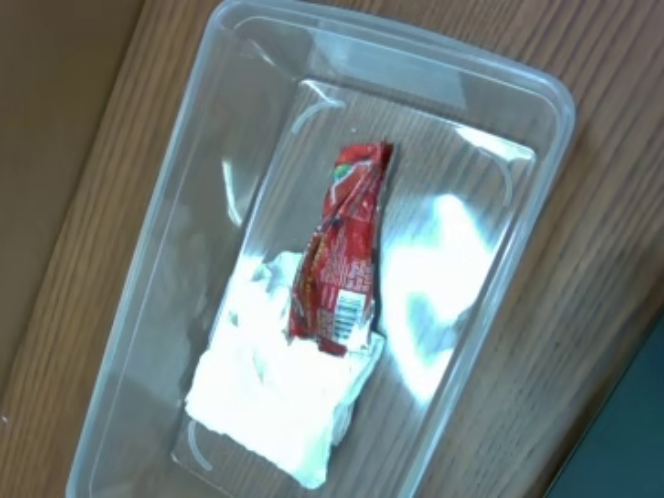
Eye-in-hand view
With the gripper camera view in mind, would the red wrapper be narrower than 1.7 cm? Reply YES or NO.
NO

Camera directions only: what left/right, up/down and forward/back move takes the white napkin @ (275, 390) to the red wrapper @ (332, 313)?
3.5 cm right, then 5.0 cm up, then 3.3 cm back

